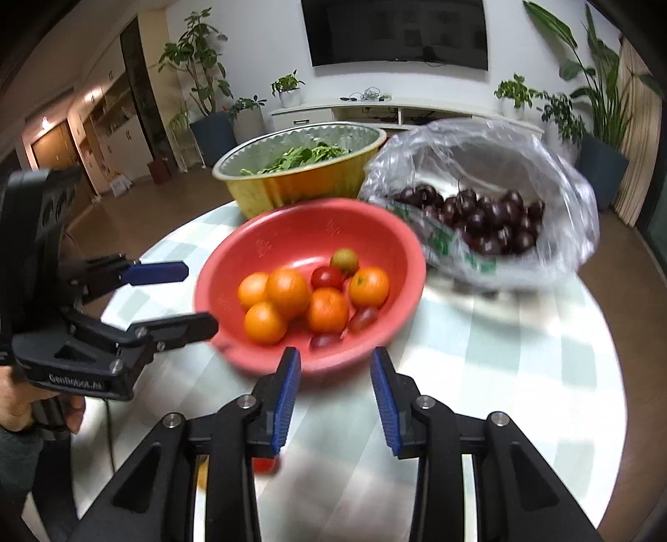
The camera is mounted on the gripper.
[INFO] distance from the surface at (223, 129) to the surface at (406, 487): 2.54 metres
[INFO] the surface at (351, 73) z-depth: 1.46 metres
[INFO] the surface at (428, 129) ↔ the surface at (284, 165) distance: 0.22 metres
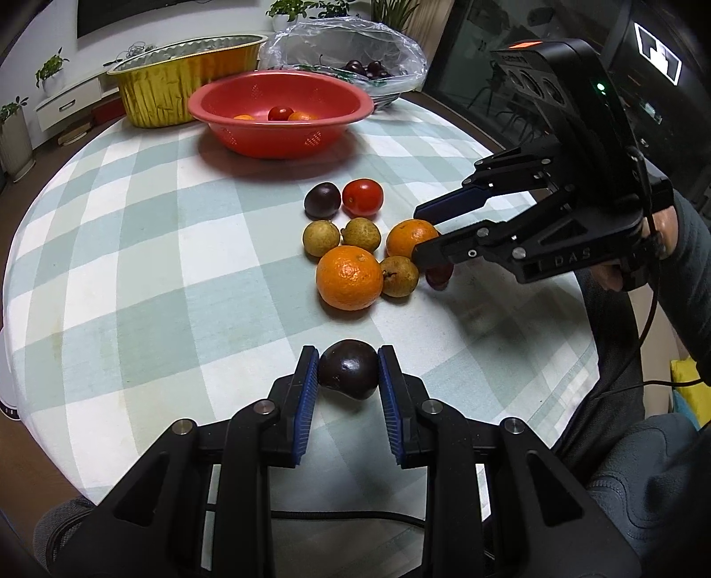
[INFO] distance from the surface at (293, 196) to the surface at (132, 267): 0.14 metres
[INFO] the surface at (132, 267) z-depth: 0.15 metres
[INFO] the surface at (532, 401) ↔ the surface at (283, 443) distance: 0.19 metres
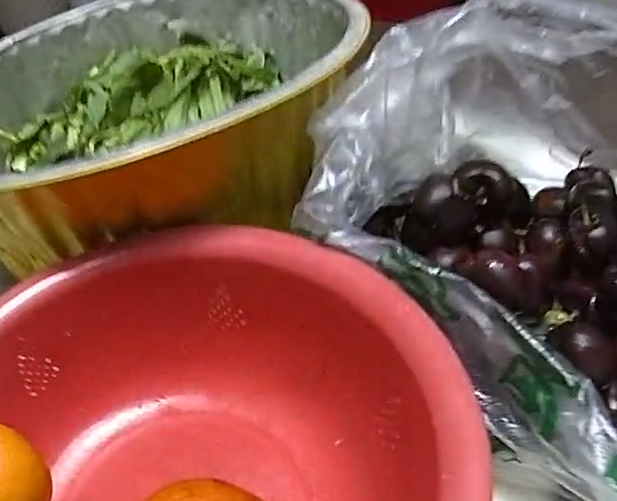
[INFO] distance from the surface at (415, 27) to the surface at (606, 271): 0.12 metres
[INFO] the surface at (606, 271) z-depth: 0.22 metres
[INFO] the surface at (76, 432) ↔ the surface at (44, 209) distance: 0.09 metres
